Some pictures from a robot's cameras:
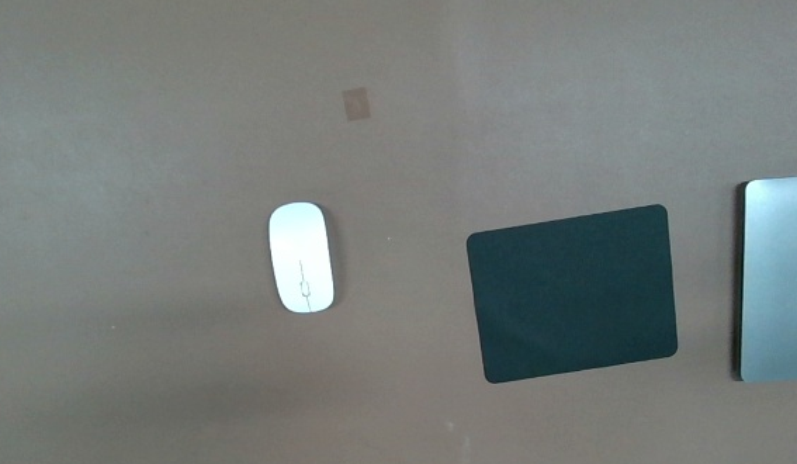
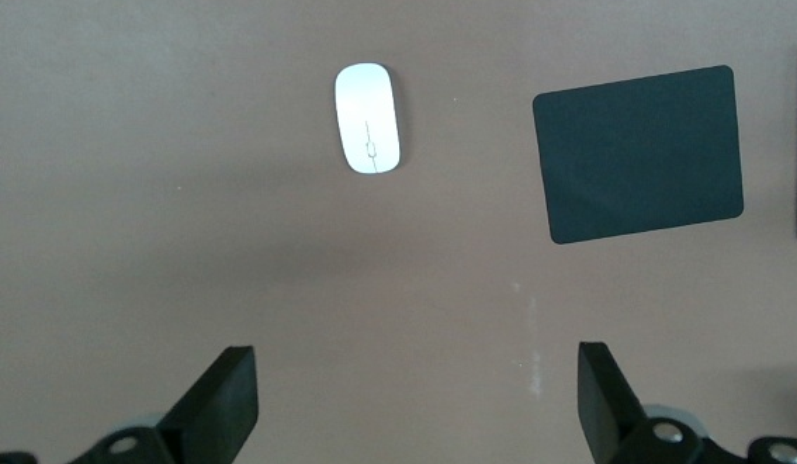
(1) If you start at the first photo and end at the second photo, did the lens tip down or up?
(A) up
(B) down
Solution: B
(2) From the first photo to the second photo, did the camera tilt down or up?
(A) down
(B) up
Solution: A
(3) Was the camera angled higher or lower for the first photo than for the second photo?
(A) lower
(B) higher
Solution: B
